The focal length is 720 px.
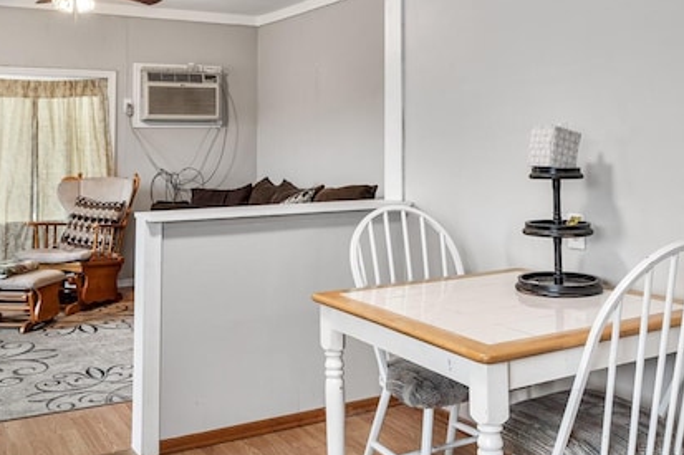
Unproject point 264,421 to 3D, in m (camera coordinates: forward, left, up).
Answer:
(3.33, 0.35, -0.87)

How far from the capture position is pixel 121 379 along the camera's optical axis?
417 cm

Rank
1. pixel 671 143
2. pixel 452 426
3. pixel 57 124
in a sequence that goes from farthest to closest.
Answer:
pixel 57 124, pixel 452 426, pixel 671 143

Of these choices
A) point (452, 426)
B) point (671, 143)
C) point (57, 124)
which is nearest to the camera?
point (671, 143)

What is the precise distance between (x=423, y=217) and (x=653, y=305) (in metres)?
1.06

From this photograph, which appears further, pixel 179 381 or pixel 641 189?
pixel 179 381

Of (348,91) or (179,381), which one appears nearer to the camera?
(179,381)

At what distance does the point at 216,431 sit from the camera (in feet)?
10.6

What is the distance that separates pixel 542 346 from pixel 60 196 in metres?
5.29

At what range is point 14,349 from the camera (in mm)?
4792

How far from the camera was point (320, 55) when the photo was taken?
570 centimetres

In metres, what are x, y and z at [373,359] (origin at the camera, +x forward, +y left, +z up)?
(3.60, -0.16, -0.65)

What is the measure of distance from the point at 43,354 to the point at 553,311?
361cm

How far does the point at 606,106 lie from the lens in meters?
2.50

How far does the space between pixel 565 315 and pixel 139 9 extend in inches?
214

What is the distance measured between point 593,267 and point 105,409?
247 centimetres

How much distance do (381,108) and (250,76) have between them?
8.51 ft

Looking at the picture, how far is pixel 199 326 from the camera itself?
3.19 meters

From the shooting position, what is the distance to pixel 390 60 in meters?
3.65

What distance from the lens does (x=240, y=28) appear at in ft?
22.9

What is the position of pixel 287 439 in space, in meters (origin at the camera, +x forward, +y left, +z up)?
(3.26, 0.24, -0.94)

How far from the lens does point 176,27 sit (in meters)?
6.72
